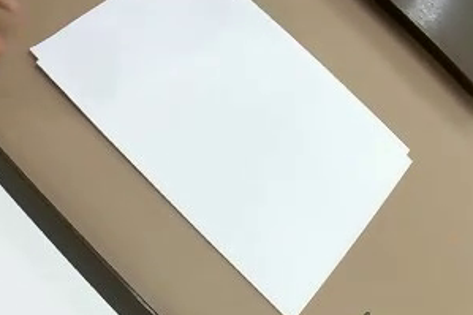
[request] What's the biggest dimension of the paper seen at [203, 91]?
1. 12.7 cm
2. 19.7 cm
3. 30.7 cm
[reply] 3
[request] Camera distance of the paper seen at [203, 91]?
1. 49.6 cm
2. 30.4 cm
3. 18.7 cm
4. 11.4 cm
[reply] 1
